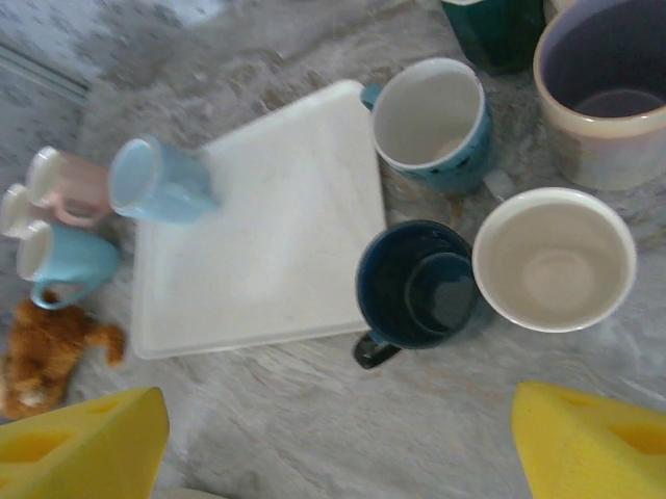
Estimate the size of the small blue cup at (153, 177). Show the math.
True size ≈ 12.0 cm
Endpoints: (111, 172), (210, 185)
Apparent size = √((210 − 111)² + (185 − 172)²) = 100 px
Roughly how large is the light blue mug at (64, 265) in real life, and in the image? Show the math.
True size ≈ 11.3 cm
Endpoints: (50, 307), (78, 230)
Apparent size = √((78 − 50)² + (307 − 230)²) = 82 px
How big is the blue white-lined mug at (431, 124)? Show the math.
True size ≈ 9.7 cm
Endpoints: (414, 65), (452, 192)
Apparent size = √((452 − 414)² + (192 − 65)²) = 133 px
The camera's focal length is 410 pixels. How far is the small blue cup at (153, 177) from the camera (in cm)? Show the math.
Depth = focal length × true size ÷ apparent size = 410 × 12.0 ÷ 100 = 49.2 cm
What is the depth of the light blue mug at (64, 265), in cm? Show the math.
Depth = focal length × true size ÷ apparent size = 410 × 11.3 ÷ 82 = 56.5 cm
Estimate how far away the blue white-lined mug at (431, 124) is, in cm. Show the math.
Depth = focal length × true size ÷ apparent size = 410 × 9.7 ÷ 133 = 29.9 cm
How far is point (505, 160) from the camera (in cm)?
34.7
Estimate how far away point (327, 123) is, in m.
0.454
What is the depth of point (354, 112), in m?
0.437
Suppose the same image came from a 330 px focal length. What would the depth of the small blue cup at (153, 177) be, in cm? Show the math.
Depth = focal length × true size ÷ apparent size = 330 × 12.0 ÷ 100 = 39.6 cm
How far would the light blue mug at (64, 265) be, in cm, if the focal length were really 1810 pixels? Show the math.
Depth = focal length × true size ÷ apparent size = 1810 × 11.3 ÷ 82 = 249.4 cm
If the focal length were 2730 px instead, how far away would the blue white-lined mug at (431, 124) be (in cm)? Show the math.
Depth = focal length × true size ÷ apparent size = 2730 × 9.7 ÷ 133 = 199.1 cm
